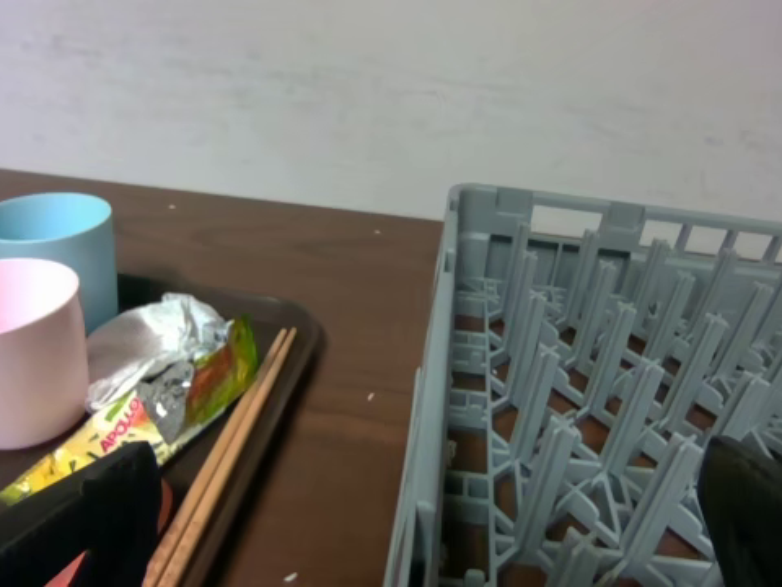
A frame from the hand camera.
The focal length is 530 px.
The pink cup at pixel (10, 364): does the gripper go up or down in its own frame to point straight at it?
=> Down.
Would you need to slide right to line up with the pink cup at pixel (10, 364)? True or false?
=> False.
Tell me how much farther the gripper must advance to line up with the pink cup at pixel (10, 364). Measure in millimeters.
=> 133 mm.
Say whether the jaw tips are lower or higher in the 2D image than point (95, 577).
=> Higher.
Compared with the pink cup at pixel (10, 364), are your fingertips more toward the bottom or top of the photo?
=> Bottom.
